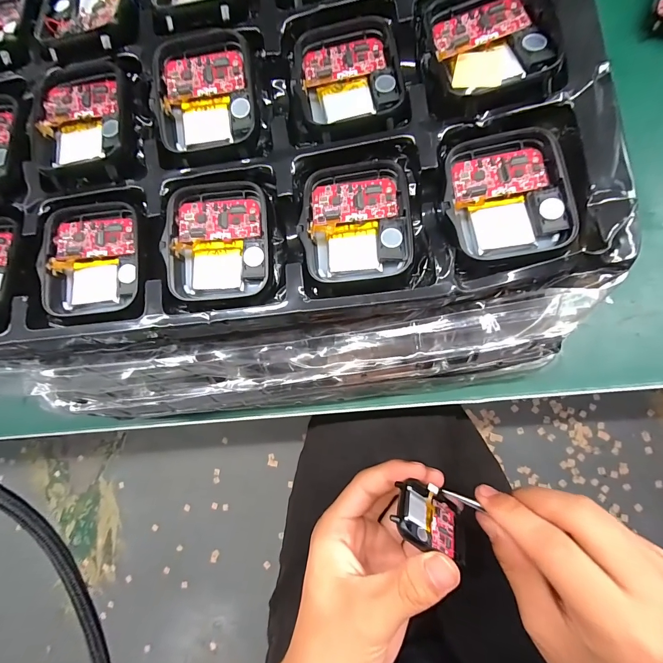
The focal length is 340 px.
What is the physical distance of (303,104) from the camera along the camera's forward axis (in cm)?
12.3

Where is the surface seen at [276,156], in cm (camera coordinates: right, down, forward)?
(-2.0, -6.4, 12.5)

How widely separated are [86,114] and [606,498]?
1.13m

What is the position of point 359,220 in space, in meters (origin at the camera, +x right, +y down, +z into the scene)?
(0.010, -0.040, 0.123)

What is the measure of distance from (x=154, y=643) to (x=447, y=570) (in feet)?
3.59

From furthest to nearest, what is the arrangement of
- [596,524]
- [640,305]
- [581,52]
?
[640,305] → [596,524] → [581,52]

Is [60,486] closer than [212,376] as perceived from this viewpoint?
No

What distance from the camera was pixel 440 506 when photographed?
21.2cm

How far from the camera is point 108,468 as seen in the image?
0.95 metres

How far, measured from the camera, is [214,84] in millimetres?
130

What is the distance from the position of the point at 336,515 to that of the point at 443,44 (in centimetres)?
24.5

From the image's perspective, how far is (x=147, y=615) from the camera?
0.88 metres

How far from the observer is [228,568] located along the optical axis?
88.5 cm

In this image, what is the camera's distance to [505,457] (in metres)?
0.86

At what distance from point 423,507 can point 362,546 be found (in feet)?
0.18

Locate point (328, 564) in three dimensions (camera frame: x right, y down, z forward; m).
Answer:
(-0.002, 0.143, 0.210)

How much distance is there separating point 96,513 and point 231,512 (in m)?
0.38

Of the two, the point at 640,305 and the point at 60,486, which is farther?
the point at 60,486

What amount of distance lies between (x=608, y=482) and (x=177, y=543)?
109.5 centimetres

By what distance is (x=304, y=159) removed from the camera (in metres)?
0.12

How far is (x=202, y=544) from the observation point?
0.90 metres

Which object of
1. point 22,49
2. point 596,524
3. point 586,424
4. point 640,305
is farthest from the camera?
point 586,424

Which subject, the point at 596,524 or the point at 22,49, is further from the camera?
the point at 596,524
